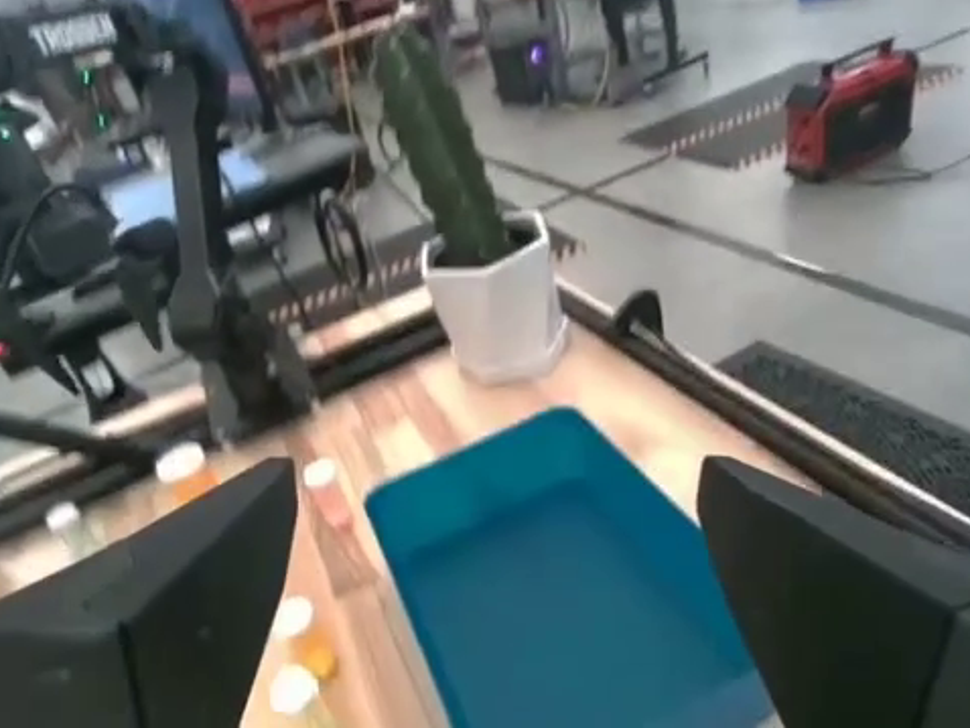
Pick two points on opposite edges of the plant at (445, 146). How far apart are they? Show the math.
Physical span ≈ 6.5 cm
Opposite edges: (409, 160), (472, 136)
Span in pixels = √((472 − 409)² + (160 − 136)²) = 67 px
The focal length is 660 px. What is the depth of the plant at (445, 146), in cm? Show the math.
Distance = focal length × physical span ÷ span in pixels = 660 × 6.5 ÷ 67 = 64.0 cm
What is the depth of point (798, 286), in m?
2.593
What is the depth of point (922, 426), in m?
0.814
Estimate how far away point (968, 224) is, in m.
2.657
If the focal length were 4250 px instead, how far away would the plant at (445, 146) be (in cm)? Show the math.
Distance = focal length × physical span ÷ span in pixels = 4250 × 6.5 ÷ 67 = 412.3 cm
